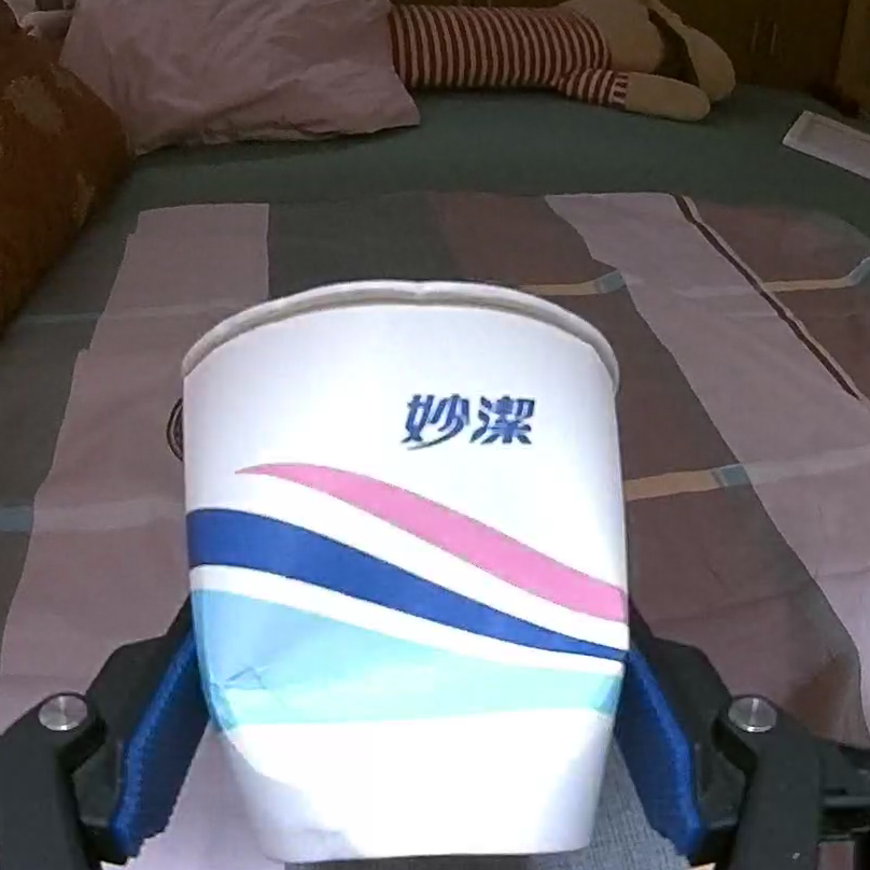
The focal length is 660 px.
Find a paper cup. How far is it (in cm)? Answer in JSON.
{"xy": [406, 495], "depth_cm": 9.3}
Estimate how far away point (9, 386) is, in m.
0.392
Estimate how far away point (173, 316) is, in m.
0.457
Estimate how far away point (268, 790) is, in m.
0.086
